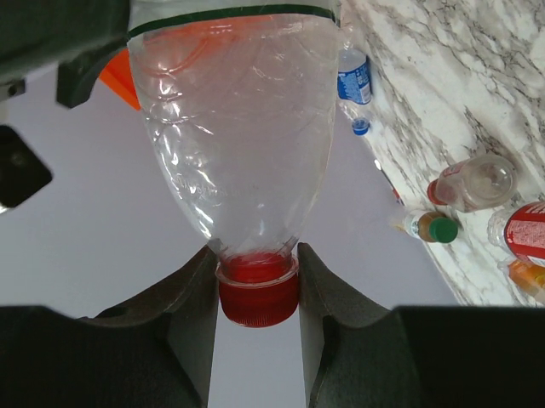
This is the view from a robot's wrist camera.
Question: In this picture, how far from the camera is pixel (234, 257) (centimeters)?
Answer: 11.1

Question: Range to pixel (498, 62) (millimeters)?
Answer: 309

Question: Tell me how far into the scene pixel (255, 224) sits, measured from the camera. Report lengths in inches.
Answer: 4.1

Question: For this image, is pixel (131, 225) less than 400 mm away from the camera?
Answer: no

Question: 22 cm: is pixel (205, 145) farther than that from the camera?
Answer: no

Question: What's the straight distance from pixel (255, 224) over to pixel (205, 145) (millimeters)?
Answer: 29

